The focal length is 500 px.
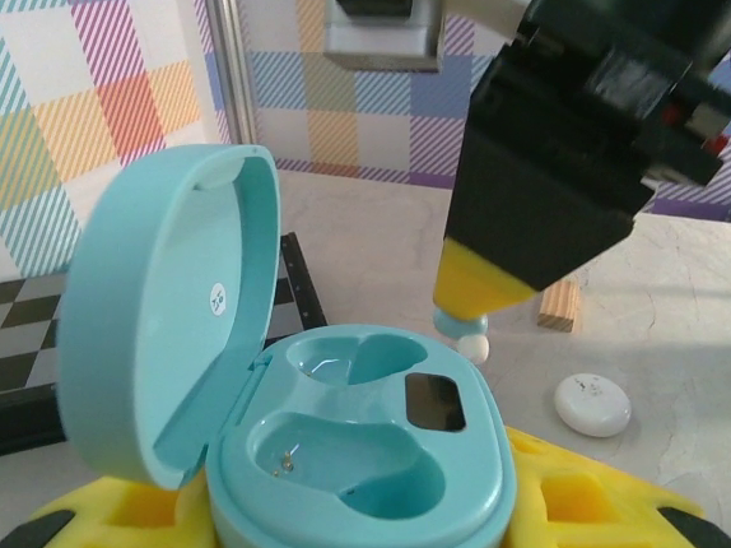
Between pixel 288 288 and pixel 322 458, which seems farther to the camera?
pixel 288 288

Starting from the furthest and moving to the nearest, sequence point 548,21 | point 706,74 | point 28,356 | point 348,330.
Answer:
1. point 28,356
2. point 706,74
3. point 548,21
4. point 348,330

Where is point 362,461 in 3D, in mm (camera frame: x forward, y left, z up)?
(67, 0, -25)

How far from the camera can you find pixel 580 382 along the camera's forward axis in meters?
0.357

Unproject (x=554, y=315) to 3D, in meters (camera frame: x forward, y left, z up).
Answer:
(0.432, -0.163, -0.036)

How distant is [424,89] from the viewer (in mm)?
724

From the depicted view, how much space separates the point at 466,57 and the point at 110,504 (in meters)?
0.720

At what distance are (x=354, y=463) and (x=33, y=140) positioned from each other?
61.1 cm

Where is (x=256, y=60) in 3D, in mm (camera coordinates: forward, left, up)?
(796, 175, 344)

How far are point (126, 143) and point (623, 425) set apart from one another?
639 millimetres

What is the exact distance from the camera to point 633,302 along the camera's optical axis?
46.6 centimetres

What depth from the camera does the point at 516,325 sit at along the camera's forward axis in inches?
17.53

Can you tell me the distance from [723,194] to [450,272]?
65.7 centimetres

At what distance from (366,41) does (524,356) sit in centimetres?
31.2

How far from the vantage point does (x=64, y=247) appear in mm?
585

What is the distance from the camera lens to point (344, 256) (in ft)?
1.830

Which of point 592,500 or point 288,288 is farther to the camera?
point 288,288

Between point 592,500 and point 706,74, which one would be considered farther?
point 706,74

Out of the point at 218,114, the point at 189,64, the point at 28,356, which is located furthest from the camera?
the point at 218,114

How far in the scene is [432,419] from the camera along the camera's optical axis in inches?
2.76

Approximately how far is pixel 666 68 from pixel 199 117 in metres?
0.756

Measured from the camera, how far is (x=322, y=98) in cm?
79.0

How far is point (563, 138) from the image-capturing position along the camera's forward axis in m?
0.150
